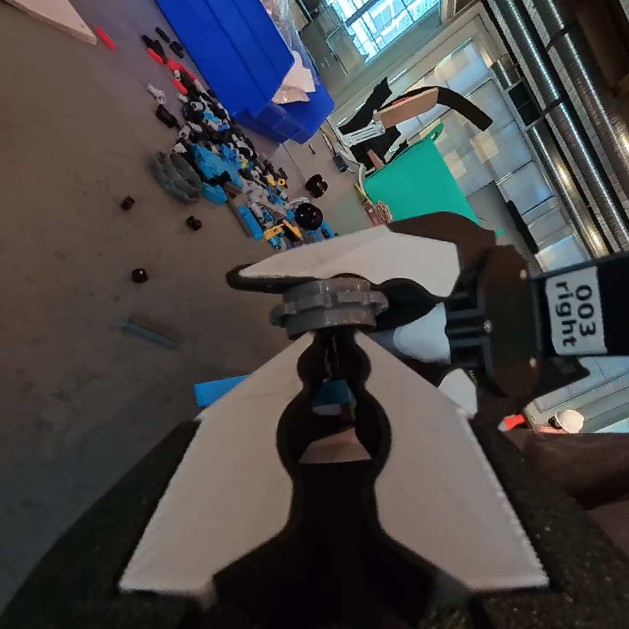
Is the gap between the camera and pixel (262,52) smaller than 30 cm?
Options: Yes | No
No

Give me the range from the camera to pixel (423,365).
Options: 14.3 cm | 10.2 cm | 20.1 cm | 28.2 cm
20.1 cm

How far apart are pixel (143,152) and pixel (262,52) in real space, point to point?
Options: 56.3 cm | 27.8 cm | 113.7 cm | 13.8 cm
27.8 cm

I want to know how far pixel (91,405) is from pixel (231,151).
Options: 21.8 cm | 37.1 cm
37.1 cm

